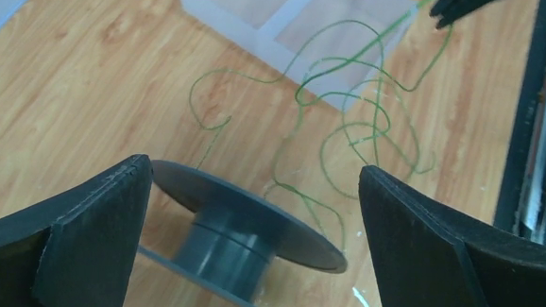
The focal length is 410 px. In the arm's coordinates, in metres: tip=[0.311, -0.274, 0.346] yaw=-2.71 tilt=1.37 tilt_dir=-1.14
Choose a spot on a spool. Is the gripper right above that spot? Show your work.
Spool: pixel (247, 232)
Going straight down, the gripper lands at: (262, 262)
Offset right in the image ≈ -0.012 m
Offset up in the image ≈ 0.021 m
Image right, in the arm's axes = (cos(yaw), sin(yaw)) = (cos(-2.71), sin(-2.71)) = (-0.908, -0.418)
Image up, in the arm's axes = (-sin(yaw), cos(yaw)) = (0.418, -0.908)
Move = offset right · image right + offset up · image up = -0.012 · (-0.908, -0.418) + 0.021 · (0.418, -0.908) = (0.020, -0.014) m
Goal = tip + move = (0.311, -0.274) + (0.020, -0.014) = (0.331, -0.288) m
Distance to move = √(0.020² + (-0.014)²) = 0.024 m
Lined up (within 0.02 m)? 0.024 ≥ 0.02, so no
